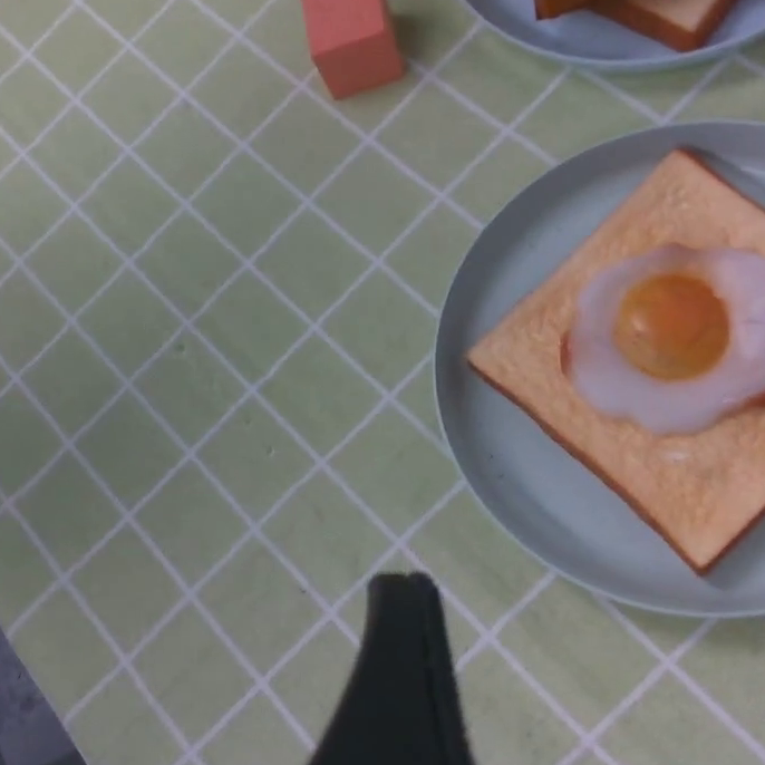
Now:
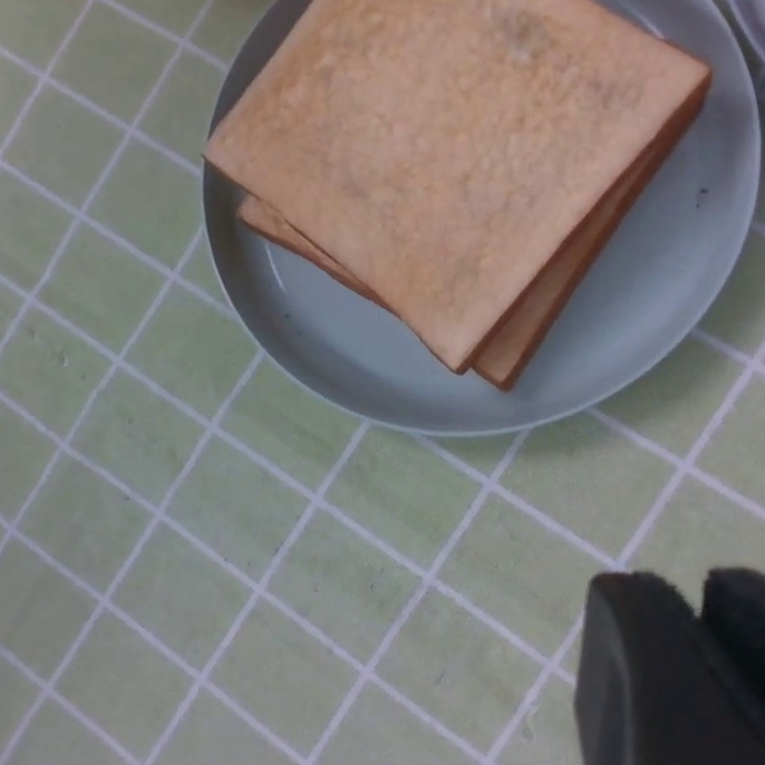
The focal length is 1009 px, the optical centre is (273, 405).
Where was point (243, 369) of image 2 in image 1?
[440, 496]
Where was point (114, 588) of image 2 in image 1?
[274, 673]
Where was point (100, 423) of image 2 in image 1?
[294, 517]
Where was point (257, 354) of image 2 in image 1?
[456, 485]
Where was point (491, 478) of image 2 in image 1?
[669, 657]
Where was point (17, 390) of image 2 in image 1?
[222, 470]
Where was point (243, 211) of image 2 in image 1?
[473, 354]
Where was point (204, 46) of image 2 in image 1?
[461, 202]
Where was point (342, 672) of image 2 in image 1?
out of view
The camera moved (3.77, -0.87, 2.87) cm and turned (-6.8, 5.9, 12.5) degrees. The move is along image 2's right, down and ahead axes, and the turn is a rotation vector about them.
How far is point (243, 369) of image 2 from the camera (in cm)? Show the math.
Same point in image 1: (440, 496)
Lens distortion: small
With the camera's turn undone = (440, 496) rotated by (6.8, -5.9, -12.5) degrees = (338, 350)
Disparity in x = 338 - 243 = 95 px
Pixels from centre = 338 - 273 = 65 px
Depth = (focal length * move right - pixels from centre * move ahead) / disparity = (1009 * 3.77 - 65 * 2.87) / 95 = (3803.93 - 186.55) / 95 = 3617.38 / 95 = 38.1 cm
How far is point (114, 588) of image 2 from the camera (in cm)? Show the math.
Same point in image 1: (274, 673)
Lens distortion: small
With the camera's turn undone = (274, 673) rotated by (6.8, -5.9, -12.5) degrees = (216, 554)
Disparity in x = 216 - 114 = 102 px
Pixels from centre = 216 - 273 = -57 px
Depth = (focal length * move right - pixels from centre * move ahead) / disparity = (1009 * 3.77 - (-57) * 2.87) / 102 = (3803.93 - (-163.59)) / 102 = 3967.52 / 102 = 38.9 cm
